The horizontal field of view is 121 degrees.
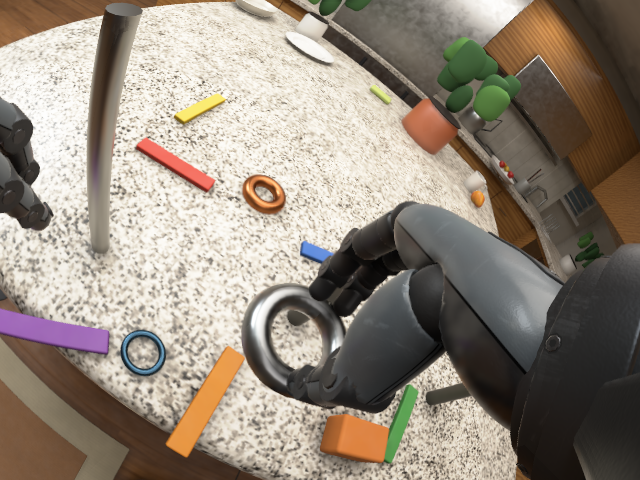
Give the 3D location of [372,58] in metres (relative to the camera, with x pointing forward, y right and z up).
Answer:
(2.107, 0.421, 1.454)

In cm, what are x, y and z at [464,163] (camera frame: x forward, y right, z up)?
(164.4, 86.9, 46.0)

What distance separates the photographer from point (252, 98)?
28.80 inches

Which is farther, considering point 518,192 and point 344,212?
point 518,192

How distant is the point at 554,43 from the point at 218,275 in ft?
9.848

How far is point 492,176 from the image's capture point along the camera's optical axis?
2440 millimetres

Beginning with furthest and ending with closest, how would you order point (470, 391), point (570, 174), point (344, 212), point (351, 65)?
1. point (570, 174)
2. point (351, 65)
3. point (344, 212)
4. point (470, 391)

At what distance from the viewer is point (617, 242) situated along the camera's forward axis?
1.915m

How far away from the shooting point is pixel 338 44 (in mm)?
2106

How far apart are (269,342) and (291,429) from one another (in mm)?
294

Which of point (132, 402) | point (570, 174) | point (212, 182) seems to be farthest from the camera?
point (570, 174)

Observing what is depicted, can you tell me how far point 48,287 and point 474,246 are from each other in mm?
438

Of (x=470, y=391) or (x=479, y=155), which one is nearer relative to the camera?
(x=470, y=391)

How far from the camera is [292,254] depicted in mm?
538

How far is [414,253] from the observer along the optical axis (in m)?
0.101

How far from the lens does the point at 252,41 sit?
94.5 centimetres

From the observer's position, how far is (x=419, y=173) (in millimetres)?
1091

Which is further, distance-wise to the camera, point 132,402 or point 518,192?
point 518,192

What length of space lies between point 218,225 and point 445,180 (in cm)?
107.2

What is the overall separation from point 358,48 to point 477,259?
2547 mm

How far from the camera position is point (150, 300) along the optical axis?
35.4 cm

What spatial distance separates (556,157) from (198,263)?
3.520 m

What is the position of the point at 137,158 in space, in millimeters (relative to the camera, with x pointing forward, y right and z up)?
(446, -315, 141)
